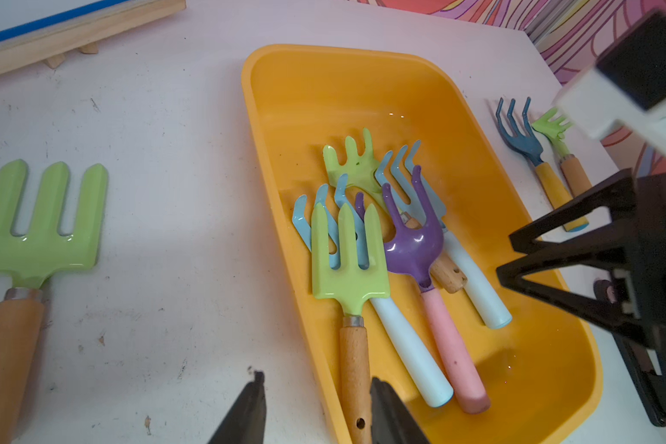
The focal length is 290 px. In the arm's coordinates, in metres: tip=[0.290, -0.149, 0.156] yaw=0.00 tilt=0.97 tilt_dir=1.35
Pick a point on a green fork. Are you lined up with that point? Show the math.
Green fork: at (36, 231)
Spot straight below the gripper: (257, 394)
Gap right in the picture ≈ -0.170 m
Gap up in the picture ≈ 0.099 m
Picture right, in the arm's axes = (cos(yaw), sin(yaw)) = (cos(0.00), sin(0.00)) = (1.000, 0.000)
Picture up, in the arm's axes = (-sin(yaw), cos(yaw)) = (0.000, 1.000)
Move = gap right × picture right + gap up × picture up = -0.170 × (1.000, 0.000) + 0.099 × (0.000, 1.000) = (-0.170, 0.099) m
Target = tip + move = (0.290, -0.149) + (-0.170, 0.099) = (0.120, -0.050) m
Length of the move = √((-0.170)² + 0.099²) = 0.197 m
Lined up (within 0.02 m)? 0.197 ≥ 0.02, so no
